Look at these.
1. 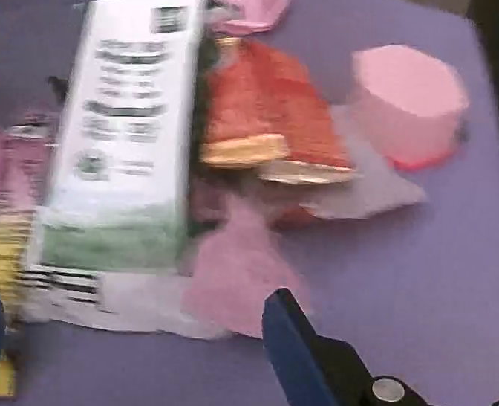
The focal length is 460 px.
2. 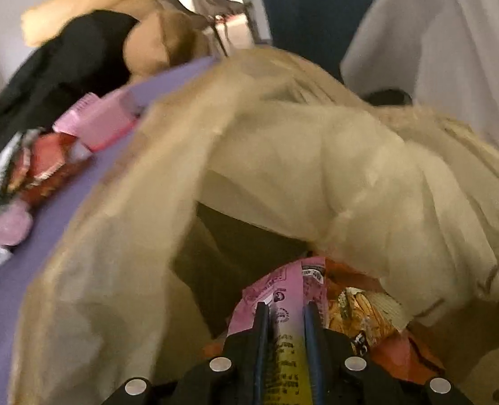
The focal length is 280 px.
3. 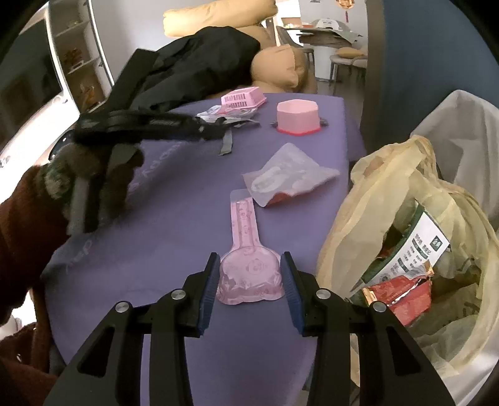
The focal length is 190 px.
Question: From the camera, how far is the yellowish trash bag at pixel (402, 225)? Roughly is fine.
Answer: 0.18 m.

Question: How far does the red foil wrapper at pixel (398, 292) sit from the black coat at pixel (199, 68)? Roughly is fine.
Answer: 0.67 m.

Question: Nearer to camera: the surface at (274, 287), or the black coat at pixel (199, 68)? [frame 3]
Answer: The surface at (274, 287).

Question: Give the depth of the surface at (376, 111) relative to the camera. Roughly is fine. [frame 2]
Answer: 0.16 m.

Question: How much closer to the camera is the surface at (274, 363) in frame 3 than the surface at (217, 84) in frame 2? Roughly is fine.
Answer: 0.06 m.

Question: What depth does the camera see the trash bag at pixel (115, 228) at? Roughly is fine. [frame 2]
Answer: 0.12 m.

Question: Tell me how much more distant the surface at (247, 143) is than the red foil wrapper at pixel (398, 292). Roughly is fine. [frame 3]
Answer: 0.13 m.

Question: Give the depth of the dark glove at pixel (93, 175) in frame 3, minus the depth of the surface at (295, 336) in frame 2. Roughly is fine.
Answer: 0.05 m.

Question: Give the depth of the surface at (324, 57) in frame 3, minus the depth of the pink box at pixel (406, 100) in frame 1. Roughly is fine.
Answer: 1.59 m.

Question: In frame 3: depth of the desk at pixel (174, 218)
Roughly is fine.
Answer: 0.18 m.

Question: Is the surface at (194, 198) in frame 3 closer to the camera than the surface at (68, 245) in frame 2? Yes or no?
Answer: No.

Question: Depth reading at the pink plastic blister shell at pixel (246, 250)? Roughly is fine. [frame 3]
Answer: 0.14 m.

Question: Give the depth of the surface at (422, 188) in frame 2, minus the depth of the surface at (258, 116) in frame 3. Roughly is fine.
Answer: -0.19 m.

